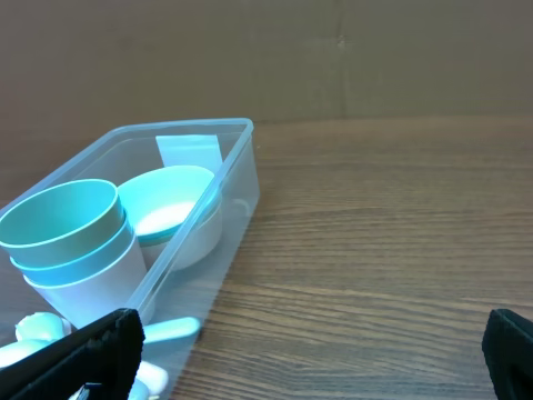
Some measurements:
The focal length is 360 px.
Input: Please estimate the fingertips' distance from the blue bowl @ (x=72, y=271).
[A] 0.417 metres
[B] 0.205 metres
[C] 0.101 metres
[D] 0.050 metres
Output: B
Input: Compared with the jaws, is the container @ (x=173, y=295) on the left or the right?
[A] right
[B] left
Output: B
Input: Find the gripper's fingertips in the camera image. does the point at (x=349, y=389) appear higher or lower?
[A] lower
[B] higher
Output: A
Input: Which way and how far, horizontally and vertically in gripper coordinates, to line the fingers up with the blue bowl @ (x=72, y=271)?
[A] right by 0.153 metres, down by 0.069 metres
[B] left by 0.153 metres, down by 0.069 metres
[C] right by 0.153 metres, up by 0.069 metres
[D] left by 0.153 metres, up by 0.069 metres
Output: B
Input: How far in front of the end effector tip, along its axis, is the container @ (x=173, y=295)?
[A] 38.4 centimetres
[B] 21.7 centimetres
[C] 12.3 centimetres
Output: C
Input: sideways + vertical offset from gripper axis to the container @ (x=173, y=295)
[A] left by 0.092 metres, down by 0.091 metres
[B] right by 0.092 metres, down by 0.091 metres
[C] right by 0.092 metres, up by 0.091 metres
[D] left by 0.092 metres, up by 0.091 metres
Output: A
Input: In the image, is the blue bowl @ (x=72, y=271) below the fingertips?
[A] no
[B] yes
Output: A
